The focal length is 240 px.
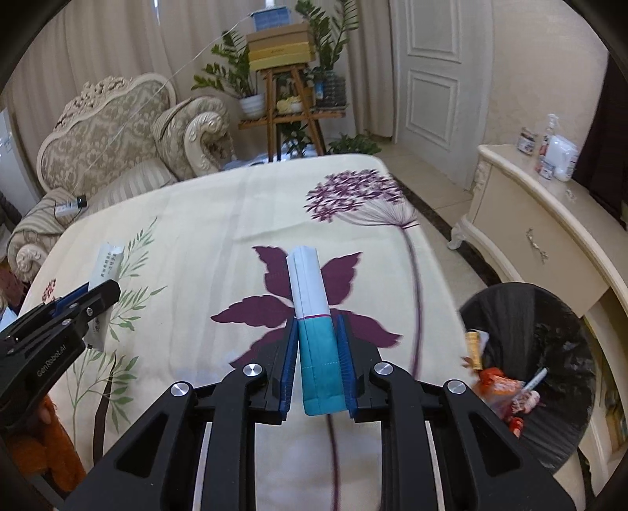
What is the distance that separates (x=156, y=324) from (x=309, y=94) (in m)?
1.271

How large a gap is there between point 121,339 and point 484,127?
1684 millimetres

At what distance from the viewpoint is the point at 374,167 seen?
1.016 feet

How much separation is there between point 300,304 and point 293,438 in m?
0.083

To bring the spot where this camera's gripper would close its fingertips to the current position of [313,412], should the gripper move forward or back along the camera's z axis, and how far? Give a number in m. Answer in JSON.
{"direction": "back", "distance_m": 0.034}

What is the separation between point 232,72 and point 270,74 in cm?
25.8

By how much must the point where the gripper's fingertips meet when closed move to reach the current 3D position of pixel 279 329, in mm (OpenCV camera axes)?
(-28, 10, 37)

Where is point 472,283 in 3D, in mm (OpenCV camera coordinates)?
(674, 83, 888)

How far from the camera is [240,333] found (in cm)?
16.7

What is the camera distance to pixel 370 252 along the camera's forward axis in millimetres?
202

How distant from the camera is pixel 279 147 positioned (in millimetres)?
1291

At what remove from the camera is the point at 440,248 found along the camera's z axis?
1041mm

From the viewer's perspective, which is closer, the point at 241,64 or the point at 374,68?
the point at 241,64

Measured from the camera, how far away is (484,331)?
24.5 centimetres

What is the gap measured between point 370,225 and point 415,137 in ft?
6.158

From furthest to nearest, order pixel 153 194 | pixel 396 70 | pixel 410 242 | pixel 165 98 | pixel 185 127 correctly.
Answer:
1. pixel 396 70
2. pixel 165 98
3. pixel 185 127
4. pixel 153 194
5. pixel 410 242

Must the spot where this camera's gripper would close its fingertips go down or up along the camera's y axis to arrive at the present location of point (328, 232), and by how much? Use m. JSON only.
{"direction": "up", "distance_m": 0.067}

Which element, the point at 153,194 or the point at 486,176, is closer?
the point at 153,194

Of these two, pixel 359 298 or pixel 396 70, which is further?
pixel 396 70

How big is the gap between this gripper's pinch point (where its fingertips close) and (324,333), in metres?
0.017

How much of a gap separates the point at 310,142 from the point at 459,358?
4.282ft

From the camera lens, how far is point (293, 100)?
1.008 metres

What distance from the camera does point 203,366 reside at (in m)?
0.150

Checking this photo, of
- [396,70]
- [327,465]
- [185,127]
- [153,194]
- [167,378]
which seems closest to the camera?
[327,465]

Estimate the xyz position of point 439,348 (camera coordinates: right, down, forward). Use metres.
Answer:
(0.082, 0.057, 0.140)

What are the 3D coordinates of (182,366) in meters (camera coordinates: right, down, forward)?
(-0.102, 0.077, 0.150)

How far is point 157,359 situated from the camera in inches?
6.05
